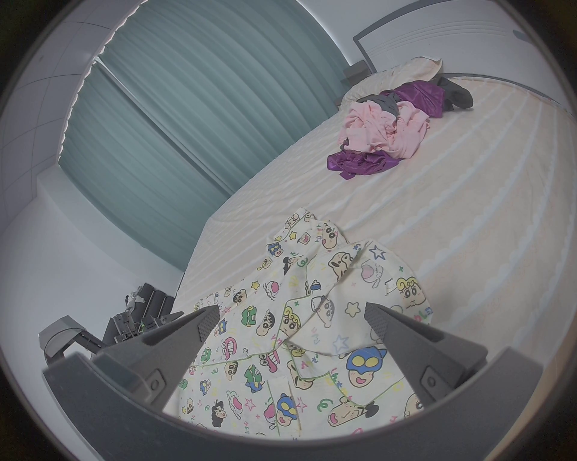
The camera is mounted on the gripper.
By my estimate, the point at x=282, y=342 is 0.220 m from the camera.
The point at x=185, y=308 appears at a camera distance of 0.563 m.
The distance from the point at x=183, y=258 to the point at x=180, y=153 is 1.518 m.
The point at x=183, y=258 lies at roughly 2.054 m from the camera.
The distance between the lens and the point at x=191, y=287 is 0.648 m.
The segment joining the point at x=270, y=346 and the point at x=152, y=214 has a length of 2.163 m.
The point at x=152, y=214 sits 1.551 m from the camera.
